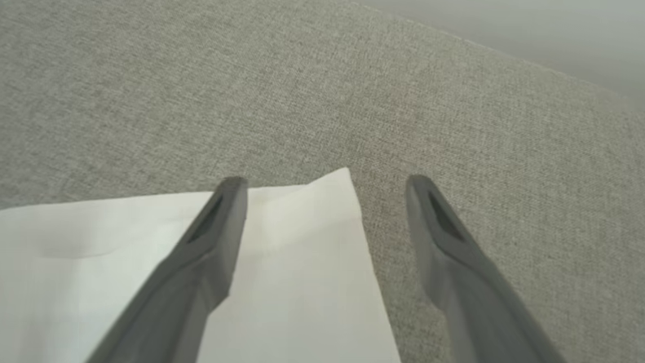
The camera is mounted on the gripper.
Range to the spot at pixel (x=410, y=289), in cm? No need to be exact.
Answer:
13 centimetres.
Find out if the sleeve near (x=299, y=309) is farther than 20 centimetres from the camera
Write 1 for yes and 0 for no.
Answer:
0
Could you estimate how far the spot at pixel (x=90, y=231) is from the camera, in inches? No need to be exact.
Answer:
5 inches.
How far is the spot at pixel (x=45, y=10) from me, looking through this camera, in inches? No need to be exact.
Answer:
6 inches.
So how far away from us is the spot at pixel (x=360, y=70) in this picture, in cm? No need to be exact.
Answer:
16 centimetres.
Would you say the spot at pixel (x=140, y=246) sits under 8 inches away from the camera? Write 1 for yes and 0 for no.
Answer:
1
